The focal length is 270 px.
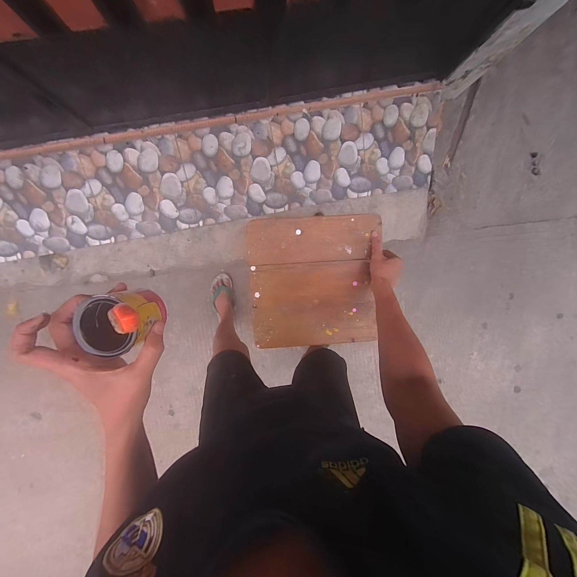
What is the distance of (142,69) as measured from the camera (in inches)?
35.99

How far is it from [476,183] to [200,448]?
1.809 metres

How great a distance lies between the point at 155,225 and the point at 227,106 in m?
0.589

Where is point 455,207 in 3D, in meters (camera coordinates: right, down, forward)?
(0.916, -0.447, 1.479)

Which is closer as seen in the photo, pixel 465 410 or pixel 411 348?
pixel 411 348

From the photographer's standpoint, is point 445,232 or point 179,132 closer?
point 179,132

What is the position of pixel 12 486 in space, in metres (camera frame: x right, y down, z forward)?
(-1.371, 0.986, 1.337)

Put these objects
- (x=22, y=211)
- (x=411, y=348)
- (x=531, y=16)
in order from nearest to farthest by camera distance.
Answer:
(x=411, y=348), (x=531, y=16), (x=22, y=211)

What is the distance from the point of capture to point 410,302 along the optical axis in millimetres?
1402

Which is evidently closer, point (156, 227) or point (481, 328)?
point (156, 227)

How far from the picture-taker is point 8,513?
4.425 ft

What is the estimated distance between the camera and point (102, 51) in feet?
2.716

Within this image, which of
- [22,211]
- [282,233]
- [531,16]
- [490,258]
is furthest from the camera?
[490,258]

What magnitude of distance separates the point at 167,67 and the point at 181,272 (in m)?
0.785

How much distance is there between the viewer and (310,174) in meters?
1.232

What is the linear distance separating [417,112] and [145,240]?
1359 mm

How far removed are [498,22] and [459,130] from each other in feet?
1.850

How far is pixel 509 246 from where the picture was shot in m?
1.433

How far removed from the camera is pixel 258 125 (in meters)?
1.134

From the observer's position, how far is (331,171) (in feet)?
4.038

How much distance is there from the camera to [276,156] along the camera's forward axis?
1.185 meters

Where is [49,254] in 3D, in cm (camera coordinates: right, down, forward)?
(-108.7, -15.3, 122.3)

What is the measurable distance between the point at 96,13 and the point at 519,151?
6.229 feet
